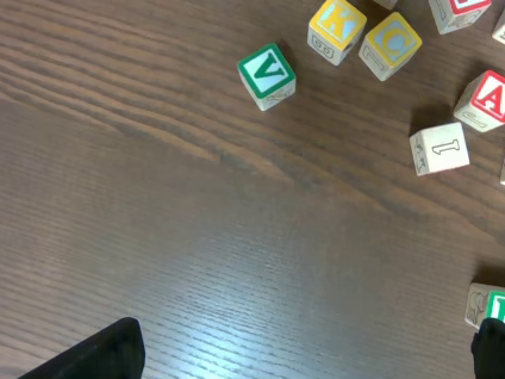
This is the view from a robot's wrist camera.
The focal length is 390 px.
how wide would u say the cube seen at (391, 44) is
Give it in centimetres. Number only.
3.9
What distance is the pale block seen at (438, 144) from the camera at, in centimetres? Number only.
26.5
